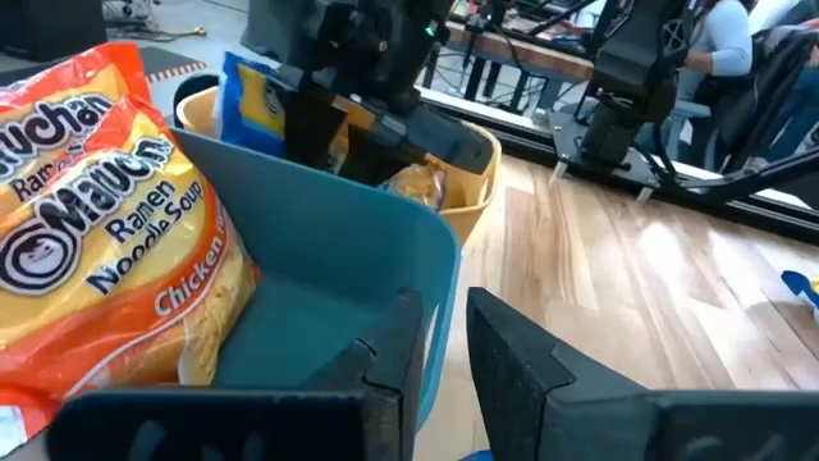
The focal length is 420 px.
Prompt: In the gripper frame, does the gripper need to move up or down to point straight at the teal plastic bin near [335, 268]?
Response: down

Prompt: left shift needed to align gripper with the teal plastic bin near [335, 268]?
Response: yes

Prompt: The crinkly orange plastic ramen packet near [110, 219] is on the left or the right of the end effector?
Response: left

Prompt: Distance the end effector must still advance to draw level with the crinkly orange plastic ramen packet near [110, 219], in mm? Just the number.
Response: 42

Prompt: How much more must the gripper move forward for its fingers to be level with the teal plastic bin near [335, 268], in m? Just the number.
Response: 0.122

